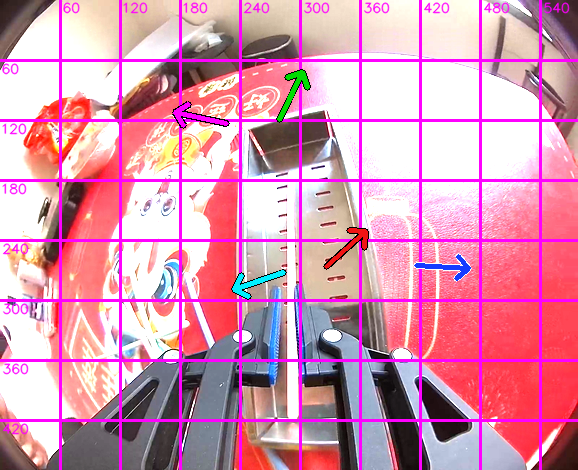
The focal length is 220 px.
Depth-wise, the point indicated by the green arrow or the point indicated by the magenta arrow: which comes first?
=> point indicated by the green arrow
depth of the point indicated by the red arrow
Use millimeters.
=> 139
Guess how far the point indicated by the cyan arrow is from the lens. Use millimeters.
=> 194
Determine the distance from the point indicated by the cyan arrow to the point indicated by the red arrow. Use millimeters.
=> 123
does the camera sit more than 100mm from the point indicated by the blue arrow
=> Yep.
